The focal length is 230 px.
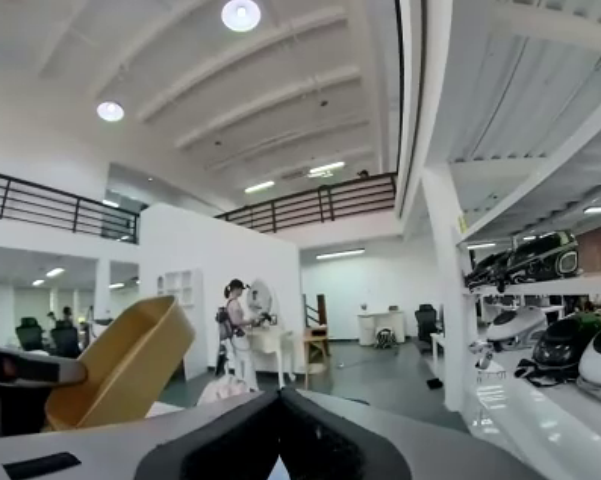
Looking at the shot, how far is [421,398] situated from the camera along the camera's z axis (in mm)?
1992

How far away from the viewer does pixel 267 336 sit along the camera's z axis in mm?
2914

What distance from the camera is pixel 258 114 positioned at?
5.782m

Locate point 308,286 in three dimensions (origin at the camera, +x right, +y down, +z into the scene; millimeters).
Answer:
(203, 1174, 5674)

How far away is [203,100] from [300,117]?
254.6 cm

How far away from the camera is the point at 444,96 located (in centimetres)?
129.9

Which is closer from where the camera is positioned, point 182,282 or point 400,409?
point 400,409

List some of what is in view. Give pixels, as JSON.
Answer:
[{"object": "container", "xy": [120, 359]}]

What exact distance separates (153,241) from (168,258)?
26.11 inches

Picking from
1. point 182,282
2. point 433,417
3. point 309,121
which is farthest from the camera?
point 309,121

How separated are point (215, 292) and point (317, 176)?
5.570 meters

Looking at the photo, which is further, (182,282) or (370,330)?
(370,330)

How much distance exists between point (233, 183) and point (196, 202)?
1.709 meters

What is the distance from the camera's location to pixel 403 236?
489.8 cm

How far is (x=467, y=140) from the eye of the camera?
2.136m

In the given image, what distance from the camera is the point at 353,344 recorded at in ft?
16.336

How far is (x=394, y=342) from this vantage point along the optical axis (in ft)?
14.593

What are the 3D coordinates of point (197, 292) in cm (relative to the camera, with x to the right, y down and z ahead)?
(-180.6, 89.9, 368.1)
